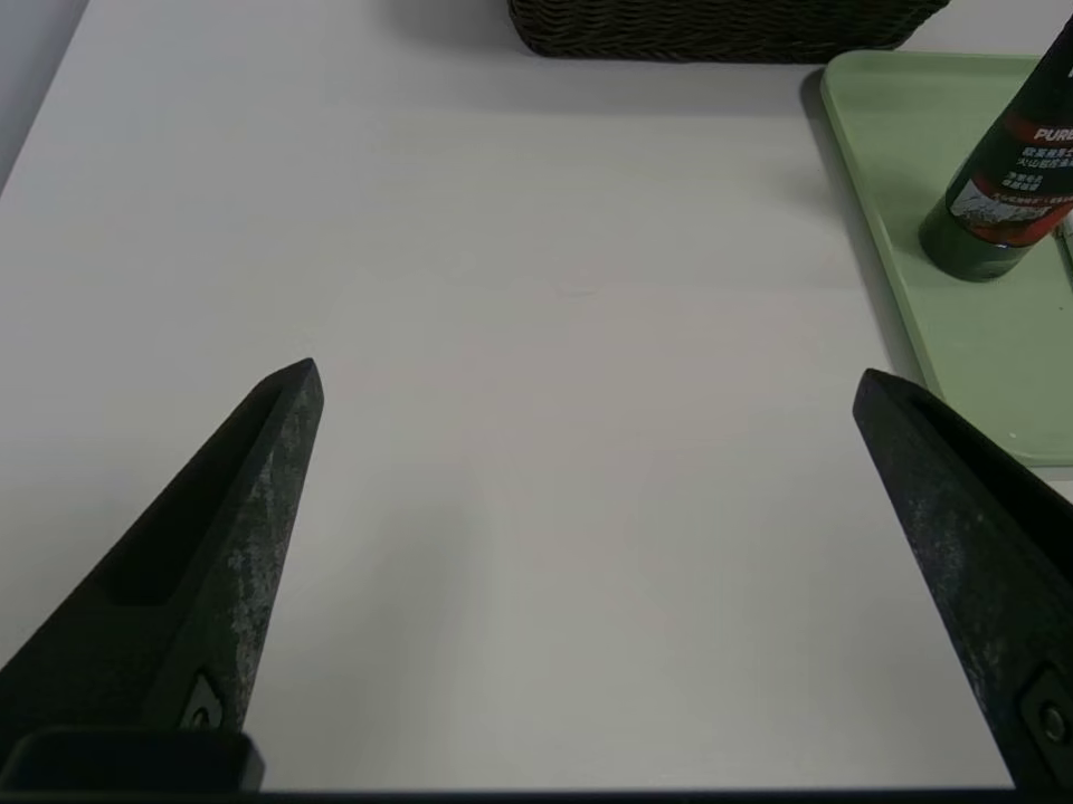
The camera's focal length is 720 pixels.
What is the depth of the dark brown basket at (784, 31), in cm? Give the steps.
True size ≈ 22.6 cm
Opposite edges: (519, 31), (912, 31)
Size in pixels = 912 - 519 = 393 px
Distance = focal length · true size / size in pixels = 720 · 22.6 / 393 = 41.4 cm
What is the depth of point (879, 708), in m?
0.250
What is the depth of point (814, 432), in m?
0.303
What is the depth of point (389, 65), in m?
0.406
